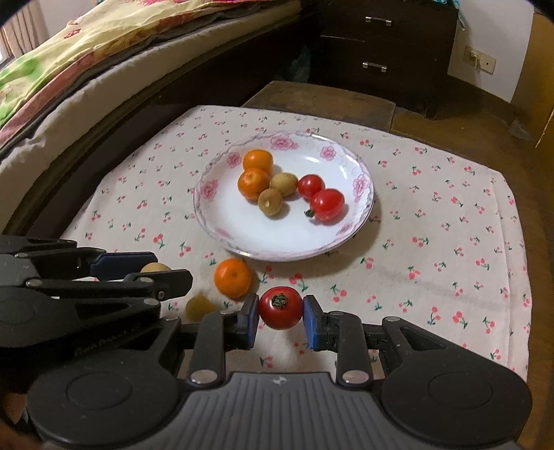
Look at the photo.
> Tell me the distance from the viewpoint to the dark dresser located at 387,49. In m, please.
About 0.682 metres
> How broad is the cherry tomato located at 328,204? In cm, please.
About 3.1 centimetres
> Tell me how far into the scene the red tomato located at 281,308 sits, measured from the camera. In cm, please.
About 13.4 centimetres
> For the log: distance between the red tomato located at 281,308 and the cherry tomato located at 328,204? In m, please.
About 0.136 metres
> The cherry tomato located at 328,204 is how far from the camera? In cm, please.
About 24.0 centimetres
